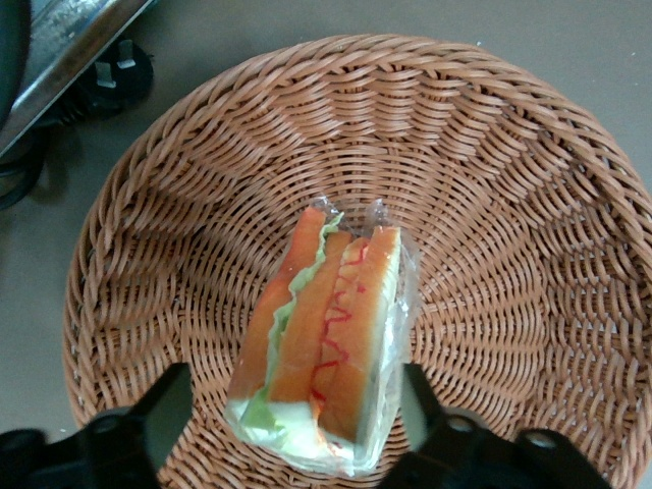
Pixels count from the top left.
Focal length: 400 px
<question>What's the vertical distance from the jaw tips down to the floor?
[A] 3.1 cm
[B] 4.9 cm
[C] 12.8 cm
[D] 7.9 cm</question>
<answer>D</answer>
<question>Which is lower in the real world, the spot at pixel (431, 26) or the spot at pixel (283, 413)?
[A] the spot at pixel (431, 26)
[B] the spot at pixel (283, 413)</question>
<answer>A</answer>
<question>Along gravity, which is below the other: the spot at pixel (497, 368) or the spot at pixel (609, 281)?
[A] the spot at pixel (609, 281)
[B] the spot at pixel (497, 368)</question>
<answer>B</answer>
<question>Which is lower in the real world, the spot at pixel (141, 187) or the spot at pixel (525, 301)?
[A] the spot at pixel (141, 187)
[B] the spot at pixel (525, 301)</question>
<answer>B</answer>
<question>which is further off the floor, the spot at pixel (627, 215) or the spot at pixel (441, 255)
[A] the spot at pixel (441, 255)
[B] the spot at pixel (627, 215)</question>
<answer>B</answer>
